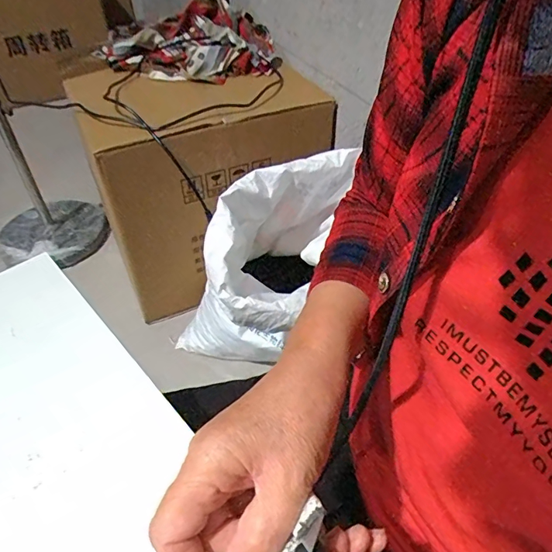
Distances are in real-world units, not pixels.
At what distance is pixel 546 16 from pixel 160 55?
1067mm

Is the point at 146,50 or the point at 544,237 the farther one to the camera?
the point at 146,50

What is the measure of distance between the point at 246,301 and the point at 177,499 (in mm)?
441

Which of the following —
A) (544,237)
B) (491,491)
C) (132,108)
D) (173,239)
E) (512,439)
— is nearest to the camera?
(544,237)

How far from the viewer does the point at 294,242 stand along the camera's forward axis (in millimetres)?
990

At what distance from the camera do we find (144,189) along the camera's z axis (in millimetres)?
872

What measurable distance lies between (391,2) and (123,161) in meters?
0.525

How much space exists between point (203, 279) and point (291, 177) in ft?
1.480

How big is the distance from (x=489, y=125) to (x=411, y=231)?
8.7 centimetres

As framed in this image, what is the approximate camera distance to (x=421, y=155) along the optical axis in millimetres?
254

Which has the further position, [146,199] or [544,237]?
[146,199]

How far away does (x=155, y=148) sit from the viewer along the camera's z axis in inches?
32.61

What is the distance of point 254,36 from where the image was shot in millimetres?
1080

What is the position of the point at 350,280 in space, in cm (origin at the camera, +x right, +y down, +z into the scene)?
(5.3, 0.3, 32.4)

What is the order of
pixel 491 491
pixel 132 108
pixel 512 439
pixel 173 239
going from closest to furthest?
1. pixel 512 439
2. pixel 491 491
3. pixel 132 108
4. pixel 173 239

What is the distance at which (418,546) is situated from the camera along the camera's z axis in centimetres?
32.3

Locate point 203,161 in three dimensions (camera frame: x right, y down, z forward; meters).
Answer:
(-0.145, -0.229, 0.899)

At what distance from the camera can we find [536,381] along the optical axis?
0.707 ft

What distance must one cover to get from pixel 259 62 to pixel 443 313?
3.108 ft

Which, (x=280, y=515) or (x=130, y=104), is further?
(x=130, y=104)

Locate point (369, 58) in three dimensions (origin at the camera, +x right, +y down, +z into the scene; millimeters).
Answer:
(171, -398, 823)

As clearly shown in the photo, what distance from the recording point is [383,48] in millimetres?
798

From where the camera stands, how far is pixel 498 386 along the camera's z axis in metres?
0.234
